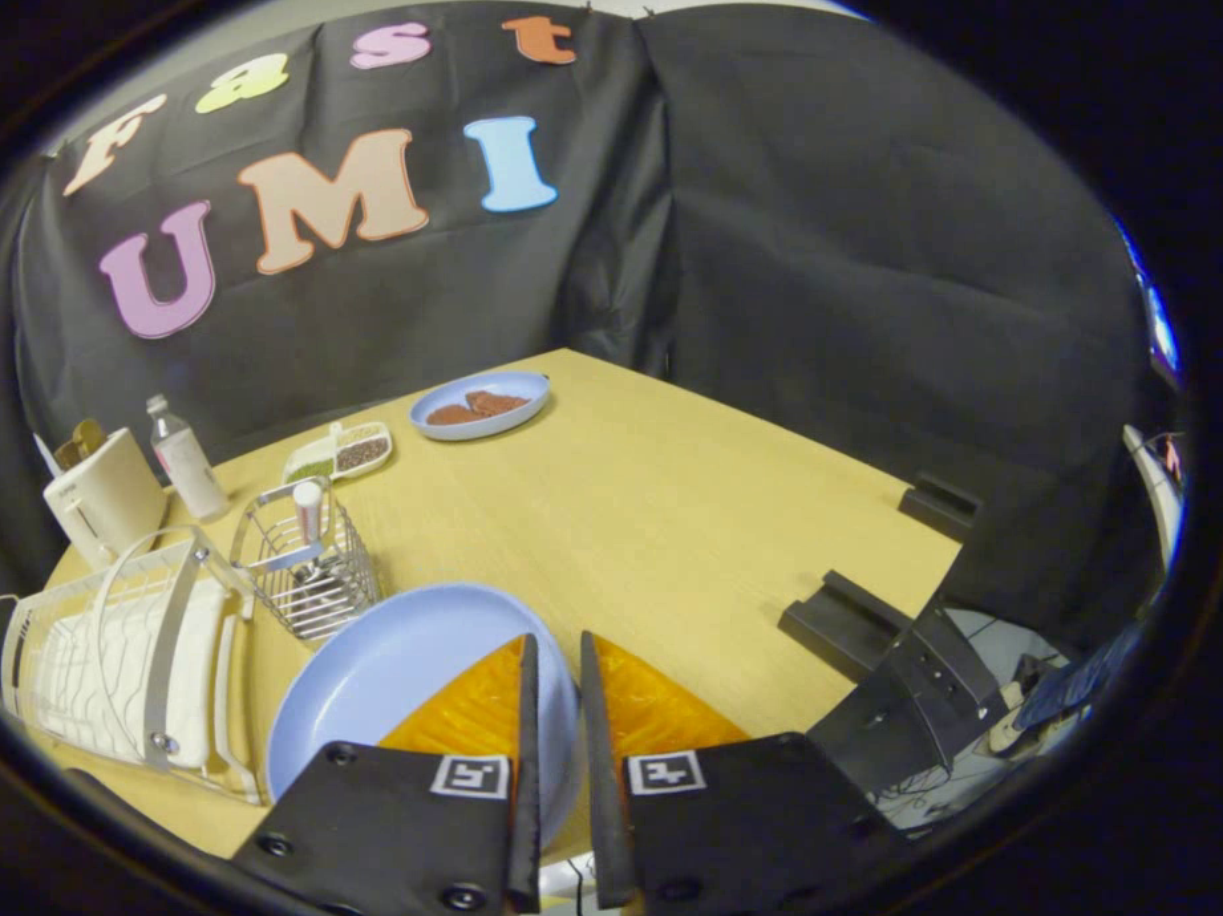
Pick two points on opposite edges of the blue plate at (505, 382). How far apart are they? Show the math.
True size ~ 19.7 cm
Edges: (413, 422), (549, 388)
Apparent size = sqrt((549 - 413)**2 + (422 - 388)**2) = 140 px
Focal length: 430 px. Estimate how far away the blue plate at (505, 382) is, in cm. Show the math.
Depth = focal length * true size / apparent size = 430 * 19.7 / 140 = 60.5 cm
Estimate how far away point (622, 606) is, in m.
0.277
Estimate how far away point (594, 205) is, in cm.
77.9
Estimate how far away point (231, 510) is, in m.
0.463
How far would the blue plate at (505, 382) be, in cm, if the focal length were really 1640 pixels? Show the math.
Depth = focal length * true size / apparent size = 1640 * 19.7 / 140 = 230.8 cm
